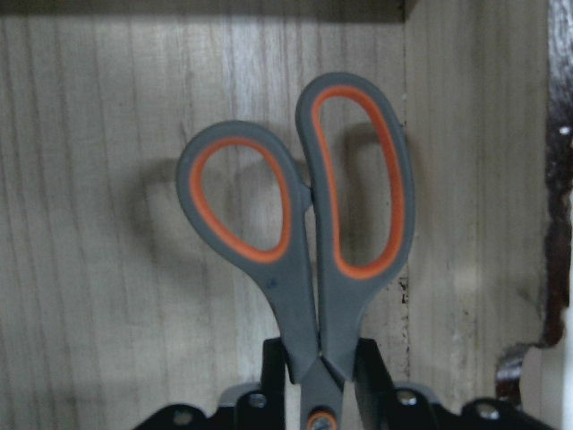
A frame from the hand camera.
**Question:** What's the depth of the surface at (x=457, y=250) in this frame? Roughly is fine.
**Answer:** approx. 0.15 m

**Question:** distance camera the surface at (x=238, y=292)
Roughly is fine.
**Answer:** approx. 0.17 m

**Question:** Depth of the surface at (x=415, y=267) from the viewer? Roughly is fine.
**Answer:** approx. 0.18 m

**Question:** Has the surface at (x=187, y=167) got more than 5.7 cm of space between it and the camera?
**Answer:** yes

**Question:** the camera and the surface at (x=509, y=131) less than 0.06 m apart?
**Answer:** no

